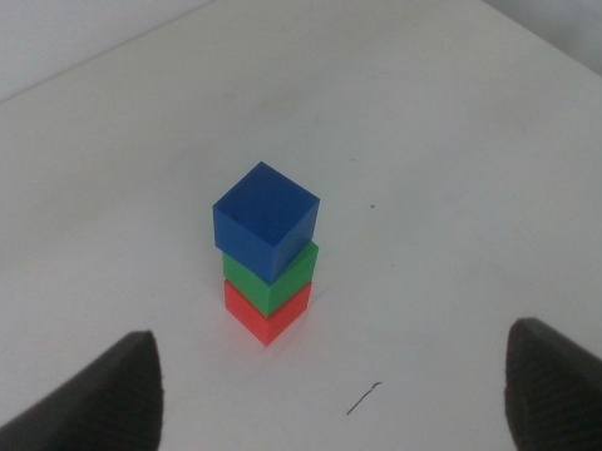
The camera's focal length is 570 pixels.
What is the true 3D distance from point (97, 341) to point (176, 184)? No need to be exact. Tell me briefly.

roughly 176 millimetres

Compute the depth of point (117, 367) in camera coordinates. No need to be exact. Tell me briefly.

Its depth is about 99 millimetres.

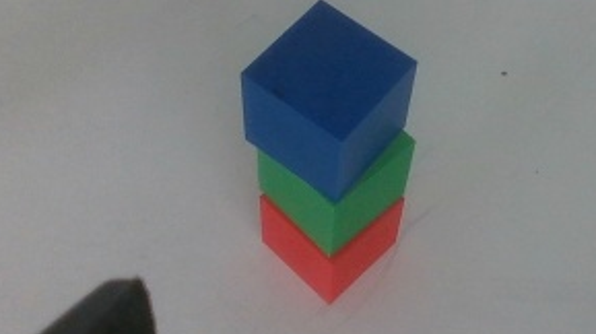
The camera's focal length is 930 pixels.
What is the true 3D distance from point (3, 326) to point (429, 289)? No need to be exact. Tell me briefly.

roughly 216 millimetres

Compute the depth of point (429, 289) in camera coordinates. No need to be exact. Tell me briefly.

Its depth is about 495 millimetres.

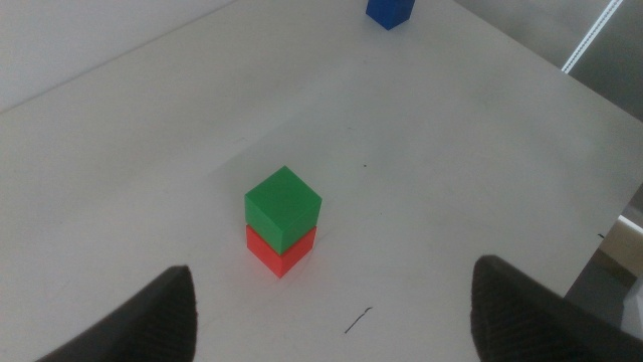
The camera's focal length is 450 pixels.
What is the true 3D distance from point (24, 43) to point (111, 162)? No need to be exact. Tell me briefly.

roughly 157 millimetres

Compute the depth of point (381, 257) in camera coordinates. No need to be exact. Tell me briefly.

Its depth is about 507 millimetres.

